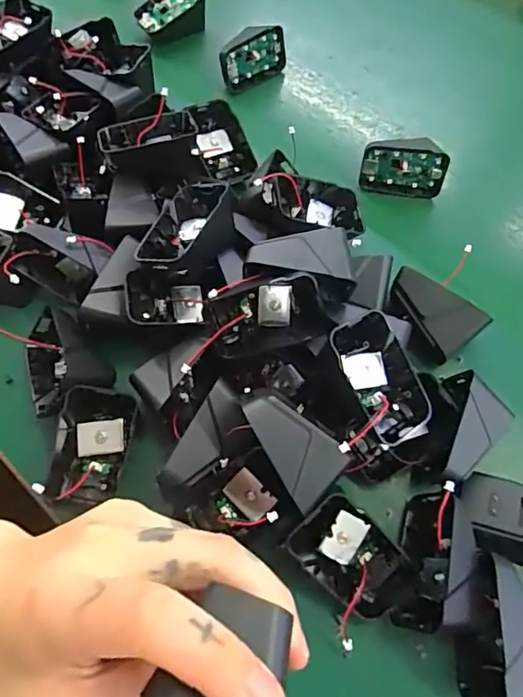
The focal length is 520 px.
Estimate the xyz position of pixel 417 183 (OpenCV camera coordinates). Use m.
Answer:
(0.133, -0.142, 0.421)

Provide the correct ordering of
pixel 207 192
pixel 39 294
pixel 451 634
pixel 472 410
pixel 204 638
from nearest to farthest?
pixel 204 638
pixel 451 634
pixel 472 410
pixel 207 192
pixel 39 294

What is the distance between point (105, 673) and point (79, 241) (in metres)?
0.247

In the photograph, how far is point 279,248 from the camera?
0.302 metres

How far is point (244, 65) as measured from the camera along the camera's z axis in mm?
471

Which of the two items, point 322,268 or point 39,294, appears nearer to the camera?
point 322,268

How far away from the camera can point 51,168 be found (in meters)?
0.398

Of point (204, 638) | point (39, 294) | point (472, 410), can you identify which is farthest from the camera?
point (39, 294)

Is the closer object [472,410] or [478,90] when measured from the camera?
[472,410]

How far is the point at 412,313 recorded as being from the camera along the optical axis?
342 mm

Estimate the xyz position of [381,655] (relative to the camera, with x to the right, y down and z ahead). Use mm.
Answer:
(67, 167, 301)

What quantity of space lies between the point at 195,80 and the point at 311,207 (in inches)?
8.84

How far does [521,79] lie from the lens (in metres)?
0.632

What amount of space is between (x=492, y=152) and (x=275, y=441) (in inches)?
25.05

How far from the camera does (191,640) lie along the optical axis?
6.10 inches

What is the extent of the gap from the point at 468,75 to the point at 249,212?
52.1 centimetres

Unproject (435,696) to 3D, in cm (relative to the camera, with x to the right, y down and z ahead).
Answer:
(9.4, 18.4, 29.2)

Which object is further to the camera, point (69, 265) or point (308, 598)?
point (69, 265)

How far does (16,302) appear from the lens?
1.259 feet

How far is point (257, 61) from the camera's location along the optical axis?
47.3 cm

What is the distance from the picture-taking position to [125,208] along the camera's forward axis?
0.373 m

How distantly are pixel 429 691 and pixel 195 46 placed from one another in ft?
1.831

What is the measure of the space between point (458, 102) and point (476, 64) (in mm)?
67
